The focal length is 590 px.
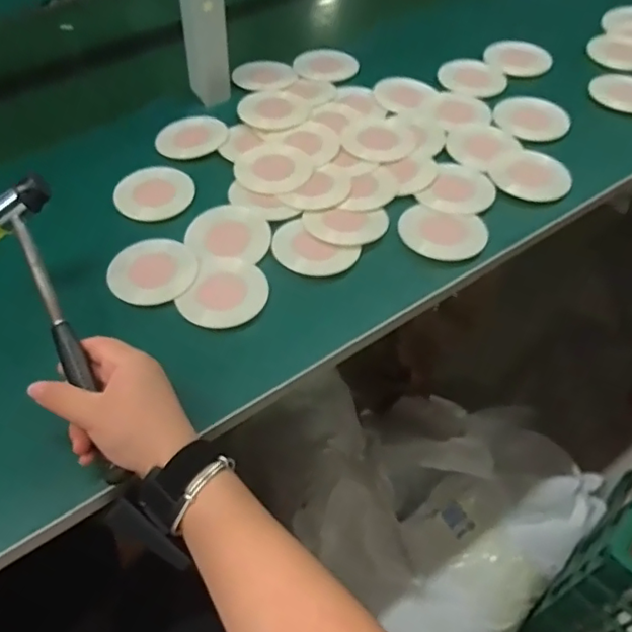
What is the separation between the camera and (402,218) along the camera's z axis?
2.054 ft

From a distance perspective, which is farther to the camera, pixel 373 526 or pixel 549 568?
pixel 549 568

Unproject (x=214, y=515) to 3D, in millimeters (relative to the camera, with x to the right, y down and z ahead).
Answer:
(-68, 132, 381)

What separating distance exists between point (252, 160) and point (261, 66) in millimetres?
206

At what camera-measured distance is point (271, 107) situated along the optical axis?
0.726 m

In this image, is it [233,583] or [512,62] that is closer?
[233,583]

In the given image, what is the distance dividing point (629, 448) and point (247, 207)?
3.371 ft

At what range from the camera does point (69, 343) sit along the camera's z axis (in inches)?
17.43

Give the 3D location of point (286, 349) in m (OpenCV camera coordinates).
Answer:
(-0.028, 0.031, 0.532)

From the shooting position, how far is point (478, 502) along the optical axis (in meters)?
1.007

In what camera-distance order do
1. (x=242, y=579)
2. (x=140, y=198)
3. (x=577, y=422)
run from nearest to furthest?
(x=242, y=579), (x=140, y=198), (x=577, y=422)

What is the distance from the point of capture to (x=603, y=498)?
1143 millimetres

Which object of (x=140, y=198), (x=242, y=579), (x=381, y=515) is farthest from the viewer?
(x=381, y=515)

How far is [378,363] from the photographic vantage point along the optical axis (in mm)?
1159

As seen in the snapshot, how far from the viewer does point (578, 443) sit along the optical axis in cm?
133.4

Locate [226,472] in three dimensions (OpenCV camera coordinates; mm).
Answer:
(-62, 108, 397)

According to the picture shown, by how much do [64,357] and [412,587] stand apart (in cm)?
69.1

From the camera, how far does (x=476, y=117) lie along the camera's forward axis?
74.5cm

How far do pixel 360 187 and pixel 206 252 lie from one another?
0.617ft

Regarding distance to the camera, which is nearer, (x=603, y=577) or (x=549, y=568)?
(x=603, y=577)

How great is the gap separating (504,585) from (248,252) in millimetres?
726

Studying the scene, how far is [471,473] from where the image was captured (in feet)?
3.351

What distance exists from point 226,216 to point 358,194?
0.482 ft
